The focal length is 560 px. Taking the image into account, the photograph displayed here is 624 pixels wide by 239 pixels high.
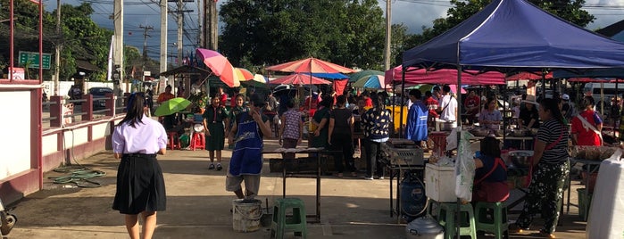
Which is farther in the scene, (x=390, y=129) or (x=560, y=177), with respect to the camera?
(x=390, y=129)

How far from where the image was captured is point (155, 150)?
556 cm

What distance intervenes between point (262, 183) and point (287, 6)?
2043cm

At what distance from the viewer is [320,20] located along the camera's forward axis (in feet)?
97.6

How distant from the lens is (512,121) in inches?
648

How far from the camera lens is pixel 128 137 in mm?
5426

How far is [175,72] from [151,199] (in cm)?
1163

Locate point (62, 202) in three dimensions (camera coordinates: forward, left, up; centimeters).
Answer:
(845, 376, -125)

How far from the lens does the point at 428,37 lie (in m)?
36.5

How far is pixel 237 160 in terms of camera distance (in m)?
7.10

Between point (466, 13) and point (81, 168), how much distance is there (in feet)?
73.6

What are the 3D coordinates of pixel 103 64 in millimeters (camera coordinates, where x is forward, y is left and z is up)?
(58062, 21566, 5668)

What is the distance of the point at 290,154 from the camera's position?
8.75m

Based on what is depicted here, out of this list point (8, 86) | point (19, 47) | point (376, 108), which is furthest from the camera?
point (19, 47)

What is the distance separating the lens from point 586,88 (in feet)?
114

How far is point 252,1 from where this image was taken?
95.2 feet

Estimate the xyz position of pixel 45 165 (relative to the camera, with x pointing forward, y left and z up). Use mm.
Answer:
(10703, 5080, -875)

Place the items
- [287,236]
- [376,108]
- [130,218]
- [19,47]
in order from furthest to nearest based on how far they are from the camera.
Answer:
[19,47], [376,108], [287,236], [130,218]

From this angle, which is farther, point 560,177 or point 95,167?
point 95,167

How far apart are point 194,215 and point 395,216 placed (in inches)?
109

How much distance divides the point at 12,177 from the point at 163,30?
826 inches

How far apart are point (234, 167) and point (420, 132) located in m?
5.12
